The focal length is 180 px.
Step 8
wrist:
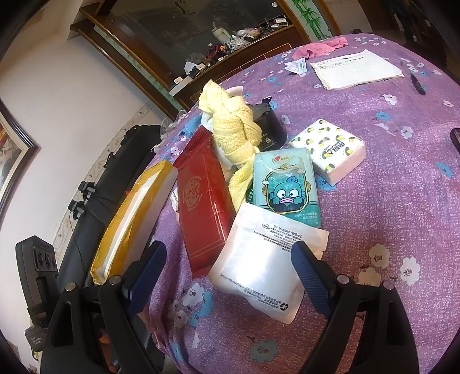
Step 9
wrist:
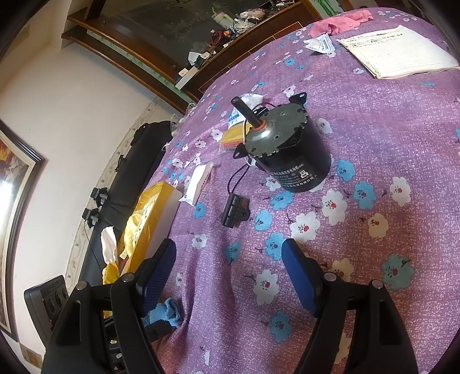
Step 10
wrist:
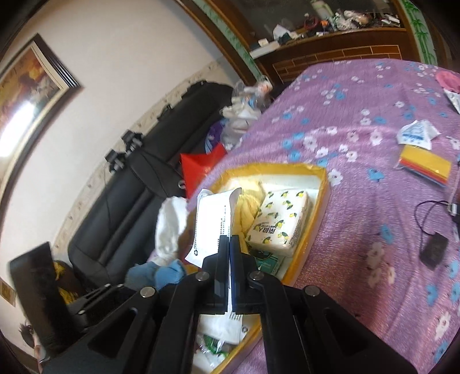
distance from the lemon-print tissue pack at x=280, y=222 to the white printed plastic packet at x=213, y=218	3 inches.
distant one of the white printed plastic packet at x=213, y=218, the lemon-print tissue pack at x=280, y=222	The lemon-print tissue pack.
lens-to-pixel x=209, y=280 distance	3 inches.
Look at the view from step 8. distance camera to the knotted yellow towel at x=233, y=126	7 inches.
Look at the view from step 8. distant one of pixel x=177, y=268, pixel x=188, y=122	Pixel x=188, y=122.
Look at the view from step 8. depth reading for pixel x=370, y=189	5 inches.
